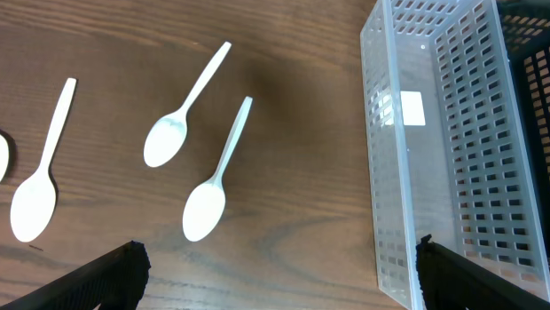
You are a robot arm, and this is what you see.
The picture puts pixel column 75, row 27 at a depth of 327 millimetres.
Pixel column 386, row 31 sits 292 millimetres from the camera.
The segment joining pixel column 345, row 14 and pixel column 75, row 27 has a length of 327 millimetres.
